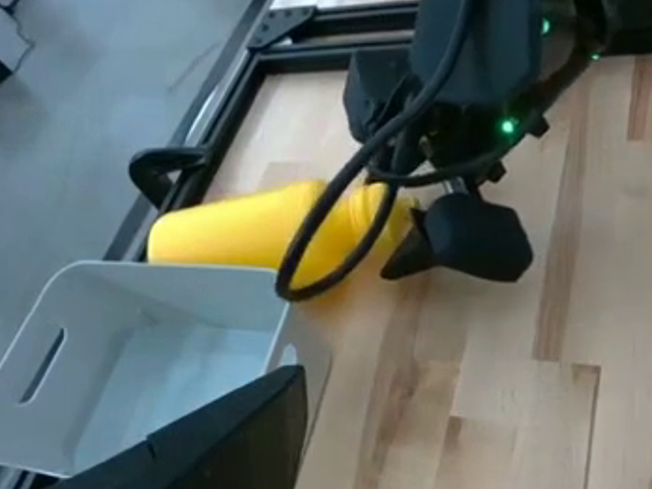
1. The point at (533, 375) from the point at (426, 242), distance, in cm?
10.7 centimeters.
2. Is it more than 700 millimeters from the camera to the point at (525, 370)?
No.
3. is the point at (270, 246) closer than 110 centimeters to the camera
Yes.
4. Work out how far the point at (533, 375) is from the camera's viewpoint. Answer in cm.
35.5 centimeters.
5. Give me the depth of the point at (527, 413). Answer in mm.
344 millimeters.
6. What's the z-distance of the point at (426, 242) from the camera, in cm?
34.5 centimeters.
